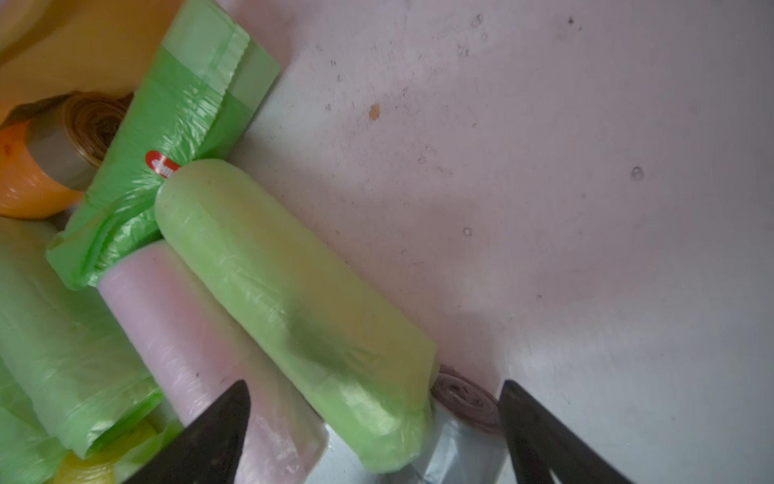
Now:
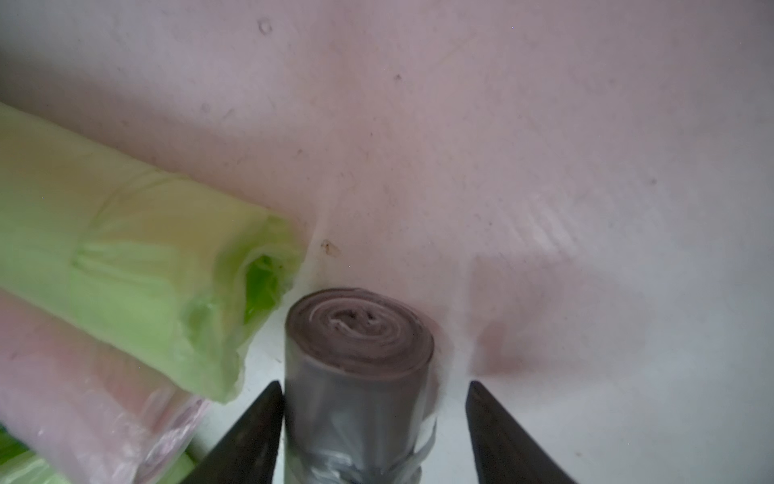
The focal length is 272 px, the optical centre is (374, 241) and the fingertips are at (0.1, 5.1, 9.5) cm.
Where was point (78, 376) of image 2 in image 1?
[266, 413]
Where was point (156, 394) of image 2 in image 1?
[313, 444]
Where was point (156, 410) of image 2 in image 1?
[310, 455]
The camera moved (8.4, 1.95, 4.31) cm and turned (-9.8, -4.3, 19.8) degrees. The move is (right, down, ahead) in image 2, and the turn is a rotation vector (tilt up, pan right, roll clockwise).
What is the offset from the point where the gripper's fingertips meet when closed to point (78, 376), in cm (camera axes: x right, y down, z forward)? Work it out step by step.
Match in image 1: (266, 413)
Lens distortion: small
Without the rotation = (266, 413) rotated by (9.8, 4.3, -19.8) degrees = (347, 371)
Parallax in x = 347 - 78 = 269 px
Pixels from centre = 347 - 374 = -27 px
Depth = (focal length · move right - pixels from centre · move ahead) / parallax = (272 · 8.4 - (-27) · 4.31) / 269 = (2284.8 - (-116.37)) / 269 = 2401.17 / 269 = 8.9 cm
Right of the camera ≈ -9.7 cm
Down from the camera ≈ 4.1 cm
From the fingertips = (right, down, depth) - fingertips = (-9.7, 4.1, 8.9) - (0.1, 5.1, 9.5) = (-9.8, -1.0, -0.6) cm
Between the fingers? no
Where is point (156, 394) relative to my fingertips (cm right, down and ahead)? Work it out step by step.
Match in image 1: (313, 444)
Lens distortion: small
Without the rotation = (313, 444) rotated by (9.8, 4.3, -19.8) degrees = (396, 383)
Parallax in x = 396 - 156 = 240 px
Pixels from centre = 396 - 374 = 22 px
Depth = (focal length · move right - pixels from centre · move ahead) / parallax = (272 · 8.4 - 22 · 4.31) / 240 = (2284.8 - 94.82) / 240 = 2189.98 / 240 = 9.1 cm
Right of the camera ≈ -7.3 cm
Down from the camera ≈ 4.8 cm
From the fingertips = (right, down, depth) - fingertips = (-7.3, 4.8, 9.1) - (0.1, 5.1, 9.5) = (-7.4, -0.3, -0.4) cm
Between the fingers? no
